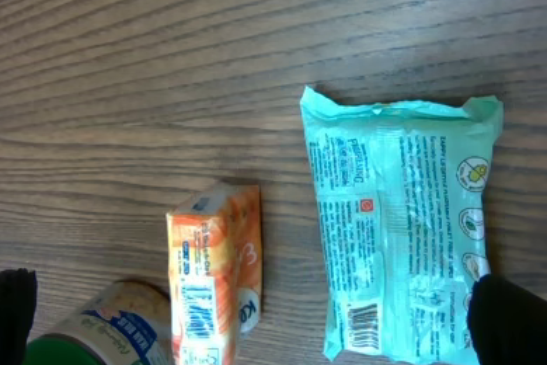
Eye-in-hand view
Would the left arm have the shorter reach to the barcode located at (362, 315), if arms stood at the photo's left and right edges?
No.
A person facing the same way as the camera: which side of the barcode is the orange packet located at (216, 221) on for them, left or right?
Left.
